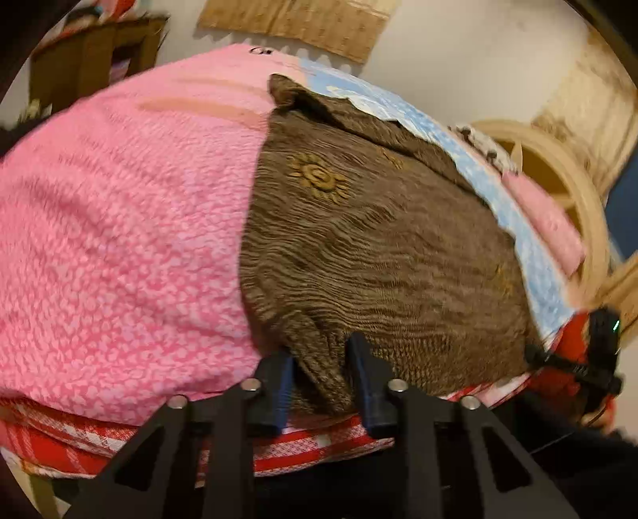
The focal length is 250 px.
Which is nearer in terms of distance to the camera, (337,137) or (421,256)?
(421,256)

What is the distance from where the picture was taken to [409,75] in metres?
1.64

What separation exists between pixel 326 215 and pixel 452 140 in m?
1.06

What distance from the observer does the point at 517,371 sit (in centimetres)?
19.0

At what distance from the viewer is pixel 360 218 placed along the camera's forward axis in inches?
7.24

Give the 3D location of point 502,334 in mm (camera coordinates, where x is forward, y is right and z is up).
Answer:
(200, 189, -62)

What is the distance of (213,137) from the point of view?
0.543ft

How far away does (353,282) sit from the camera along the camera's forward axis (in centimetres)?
14.8

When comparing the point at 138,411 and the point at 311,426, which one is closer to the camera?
the point at 138,411

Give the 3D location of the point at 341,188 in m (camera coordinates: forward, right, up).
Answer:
(0.195, 0.017, 0.073)

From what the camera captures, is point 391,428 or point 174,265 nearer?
point 391,428

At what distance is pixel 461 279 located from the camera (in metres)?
0.21

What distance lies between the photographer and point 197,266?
11.1 cm

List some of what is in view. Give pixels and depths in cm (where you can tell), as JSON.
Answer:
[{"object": "small brown knitted sweater", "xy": [379, 248], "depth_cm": 17.7}, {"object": "red checked cover", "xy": [311, 446], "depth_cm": 9.7}, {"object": "pink textured blanket", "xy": [119, 239], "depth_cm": 9.2}, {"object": "pink pillow", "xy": [546, 223]}]

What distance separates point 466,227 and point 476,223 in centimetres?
5.4

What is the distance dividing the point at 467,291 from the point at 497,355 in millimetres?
72

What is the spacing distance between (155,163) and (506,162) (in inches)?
64.24

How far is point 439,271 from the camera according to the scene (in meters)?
0.20
